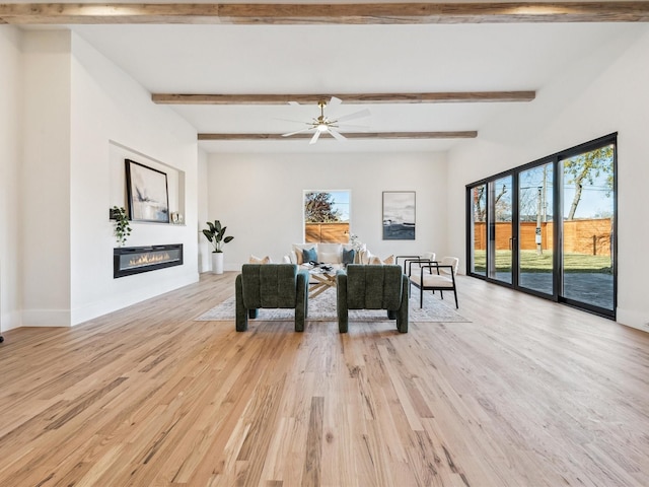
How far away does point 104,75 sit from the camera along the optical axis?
409 cm

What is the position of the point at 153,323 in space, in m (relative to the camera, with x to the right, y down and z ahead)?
(-2.02, 0.94, 3.68)

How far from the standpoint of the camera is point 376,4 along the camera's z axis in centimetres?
311

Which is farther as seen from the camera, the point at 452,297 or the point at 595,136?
the point at 452,297

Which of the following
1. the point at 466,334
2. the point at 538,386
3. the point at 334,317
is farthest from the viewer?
the point at 334,317

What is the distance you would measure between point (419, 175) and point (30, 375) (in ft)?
28.3

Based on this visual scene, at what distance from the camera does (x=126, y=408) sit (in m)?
1.84

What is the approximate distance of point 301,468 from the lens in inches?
53.4

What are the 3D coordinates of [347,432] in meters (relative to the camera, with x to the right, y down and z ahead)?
(0.12, 0.97, 1.60)

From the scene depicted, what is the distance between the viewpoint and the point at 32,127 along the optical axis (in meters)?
3.52

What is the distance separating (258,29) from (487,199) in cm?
564

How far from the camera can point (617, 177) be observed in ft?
12.1

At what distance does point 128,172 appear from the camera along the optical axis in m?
4.70

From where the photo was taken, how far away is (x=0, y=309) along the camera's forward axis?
3283 mm

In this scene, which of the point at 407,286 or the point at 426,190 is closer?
the point at 407,286

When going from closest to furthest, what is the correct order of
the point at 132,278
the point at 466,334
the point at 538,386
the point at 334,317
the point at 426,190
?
the point at 538,386 < the point at 466,334 < the point at 334,317 < the point at 132,278 < the point at 426,190

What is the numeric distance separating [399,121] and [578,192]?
3.47 metres

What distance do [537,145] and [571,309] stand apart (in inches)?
103

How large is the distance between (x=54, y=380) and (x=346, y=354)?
216cm

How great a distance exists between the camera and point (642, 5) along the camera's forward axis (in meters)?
3.03

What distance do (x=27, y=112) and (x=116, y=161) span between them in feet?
3.54

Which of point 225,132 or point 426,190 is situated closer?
point 225,132

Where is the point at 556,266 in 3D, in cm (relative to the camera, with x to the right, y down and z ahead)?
(354, 35, 476)
